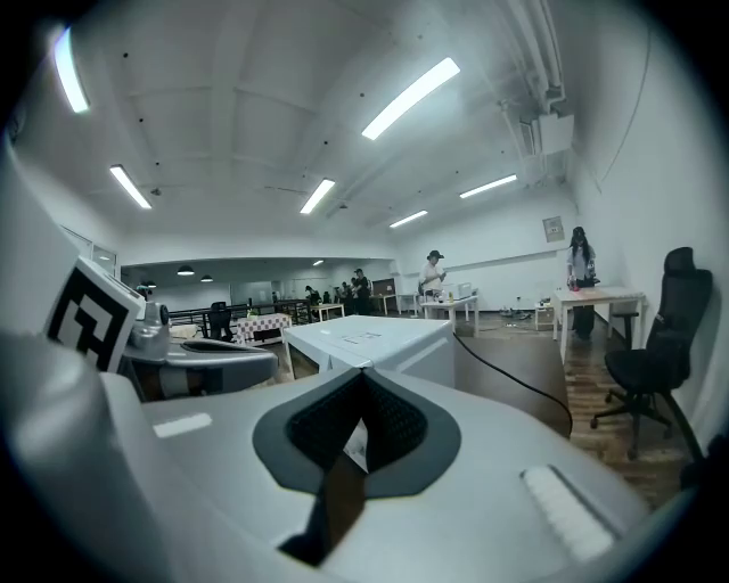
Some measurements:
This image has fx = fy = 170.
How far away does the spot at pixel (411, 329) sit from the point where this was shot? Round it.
15 inches
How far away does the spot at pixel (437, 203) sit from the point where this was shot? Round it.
167 inches
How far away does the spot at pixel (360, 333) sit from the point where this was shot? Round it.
16 inches
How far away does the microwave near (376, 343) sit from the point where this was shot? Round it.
12 inches
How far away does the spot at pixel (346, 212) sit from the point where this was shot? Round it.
186 inches
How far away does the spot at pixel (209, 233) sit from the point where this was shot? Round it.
120 inches
